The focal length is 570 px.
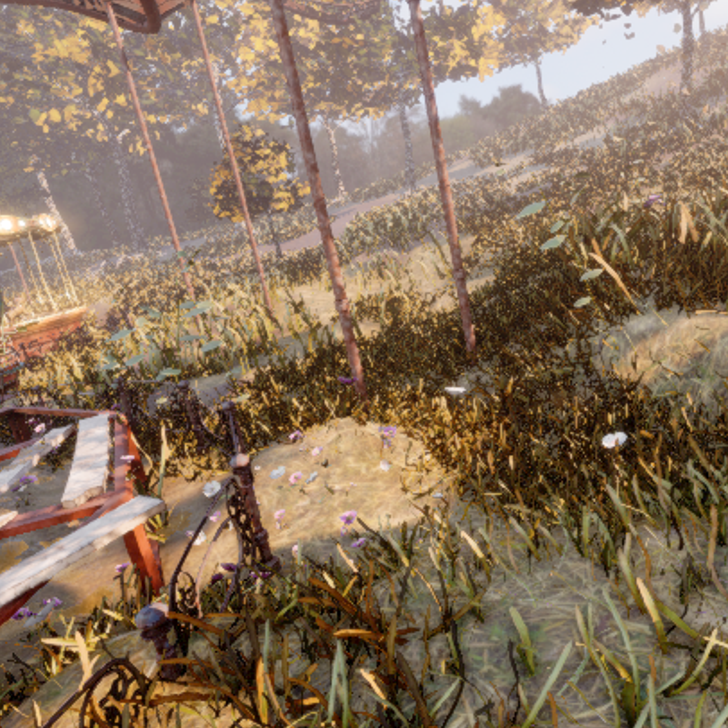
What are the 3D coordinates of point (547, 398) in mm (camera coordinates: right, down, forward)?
(2276, 430, 6848)

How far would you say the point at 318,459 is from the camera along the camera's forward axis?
704 centimetres

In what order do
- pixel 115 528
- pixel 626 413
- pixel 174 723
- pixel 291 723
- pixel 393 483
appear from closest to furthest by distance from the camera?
pixel 291 723 → pixel 174 723 → pixel 115 528 → pixel 626 413 → pixel 393 483

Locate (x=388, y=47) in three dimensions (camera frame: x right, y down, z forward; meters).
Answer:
(1.90, -22.70, 41.12)

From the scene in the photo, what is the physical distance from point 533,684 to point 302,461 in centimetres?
505

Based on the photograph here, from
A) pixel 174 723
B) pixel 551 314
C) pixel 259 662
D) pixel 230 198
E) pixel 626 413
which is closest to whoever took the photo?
pixel 259 662

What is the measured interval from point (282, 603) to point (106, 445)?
3817 millimetres

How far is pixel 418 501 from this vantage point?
6.07 metres

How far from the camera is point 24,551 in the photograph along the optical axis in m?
7.14

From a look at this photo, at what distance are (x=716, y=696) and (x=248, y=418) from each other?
785cm

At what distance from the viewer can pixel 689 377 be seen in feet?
20.0

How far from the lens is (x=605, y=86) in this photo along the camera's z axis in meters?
50.5

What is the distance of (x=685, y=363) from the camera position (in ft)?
20.2

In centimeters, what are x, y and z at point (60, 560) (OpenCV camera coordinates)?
(-194, 127, 394)

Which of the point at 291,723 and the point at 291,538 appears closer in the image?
the point at 291,723

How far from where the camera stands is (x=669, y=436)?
5570 millimetres

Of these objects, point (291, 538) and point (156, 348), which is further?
point (156, 348)

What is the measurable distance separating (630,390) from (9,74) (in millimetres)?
61233

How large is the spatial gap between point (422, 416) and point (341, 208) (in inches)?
2076

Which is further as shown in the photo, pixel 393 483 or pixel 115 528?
pixel 393 483

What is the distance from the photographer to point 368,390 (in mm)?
9308

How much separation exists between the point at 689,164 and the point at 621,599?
21847 mm

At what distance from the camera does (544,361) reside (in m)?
7.64
